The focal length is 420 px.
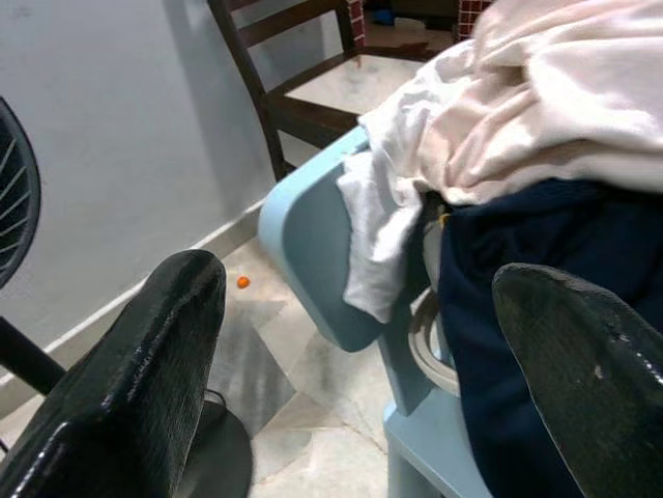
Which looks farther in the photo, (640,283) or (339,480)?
(339,480)

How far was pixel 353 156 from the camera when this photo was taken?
1.016 feet

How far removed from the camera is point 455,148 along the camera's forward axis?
262mm

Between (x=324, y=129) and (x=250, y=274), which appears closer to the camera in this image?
(x=324, y=129)

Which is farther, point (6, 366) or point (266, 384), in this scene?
point (266, 384)

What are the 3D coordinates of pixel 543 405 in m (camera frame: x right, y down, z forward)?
(0.043, 0.032, 0.085)

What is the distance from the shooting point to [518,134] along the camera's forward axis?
0.711 feet

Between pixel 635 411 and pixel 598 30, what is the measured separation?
21.6cm

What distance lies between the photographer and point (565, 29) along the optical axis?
21.9 centimetres

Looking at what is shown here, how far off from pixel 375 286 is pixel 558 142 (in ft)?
0.531

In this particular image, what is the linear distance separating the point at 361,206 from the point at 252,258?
3.138 ft

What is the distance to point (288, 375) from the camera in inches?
37.26

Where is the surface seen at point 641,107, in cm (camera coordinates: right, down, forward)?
(13.6, -6.3, 18.3)

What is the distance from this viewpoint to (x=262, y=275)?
1173mm

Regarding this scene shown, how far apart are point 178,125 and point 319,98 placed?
0.353 metres

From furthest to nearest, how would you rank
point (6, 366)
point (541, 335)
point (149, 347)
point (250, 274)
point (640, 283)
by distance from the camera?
point (250, 274)
point (6, 366)
point (640, 283)
point (541, 335)
point (149, 347)

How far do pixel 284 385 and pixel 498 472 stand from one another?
77.1 centimetres

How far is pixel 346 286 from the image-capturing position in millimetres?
346

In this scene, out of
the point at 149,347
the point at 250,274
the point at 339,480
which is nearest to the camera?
the point at 149,347

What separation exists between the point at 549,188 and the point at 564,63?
62mm

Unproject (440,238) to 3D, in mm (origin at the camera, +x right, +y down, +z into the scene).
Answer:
(68, -8, 267)

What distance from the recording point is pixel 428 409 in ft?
1.731

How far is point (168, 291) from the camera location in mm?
73
